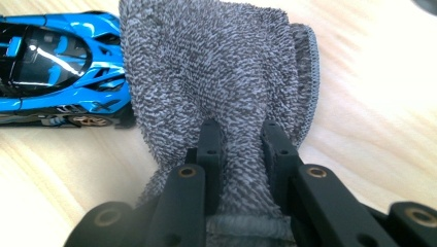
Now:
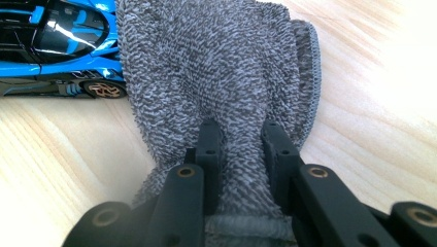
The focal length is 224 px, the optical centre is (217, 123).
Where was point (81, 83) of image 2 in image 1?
[65, 116]
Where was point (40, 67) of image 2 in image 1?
[21, 101]
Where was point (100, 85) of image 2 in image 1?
[85, 117]
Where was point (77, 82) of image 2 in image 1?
[61, 116]
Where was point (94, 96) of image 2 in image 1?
[79, 125]
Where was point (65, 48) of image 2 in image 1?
[46, 80]
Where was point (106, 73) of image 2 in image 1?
[91, 106]
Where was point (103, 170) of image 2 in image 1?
[92, 203]
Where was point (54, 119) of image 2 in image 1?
[38, 150]
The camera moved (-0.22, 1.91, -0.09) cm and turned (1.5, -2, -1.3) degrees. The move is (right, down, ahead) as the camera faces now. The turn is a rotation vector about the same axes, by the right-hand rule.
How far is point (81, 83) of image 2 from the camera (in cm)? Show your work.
Same point in image 1: (65, 116)
Lens distortion: small
Without the rotation = (65, 116) rotated by (-1.5, 2, 1.3) degrees = (76, 119)
Shift in y = 119 - 83 = 36 px
Pixels from centre = 119 - 123 = -4 px
Depth = (focal length × move down - pixels from centre × move ahead) / shift = (224 × 1.91 - (-4) × (-0.09)) / 36 = (427.84 - 0.36) / 36 = 427.48 / 36 = 11.9 cm
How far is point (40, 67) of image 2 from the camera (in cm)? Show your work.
Same point in image 1: (21, 101)
Lens distortion: small
Without the rotation = (21, 101) rotated by (-1.5, 2, 1.3) degrees = (35, 103)
Shift in y = 103 - 67 = 36 px
Pixels from centre = 103 - 123 = -20 px
Depth = (focal length × move down - pixels from centre × move ahead) / shift = (224 × 1.91 - (-20) × (-0.09)) / 36 = (427.84 - 1.8) / 36 = 426.04 / 36 = 11.8 cm
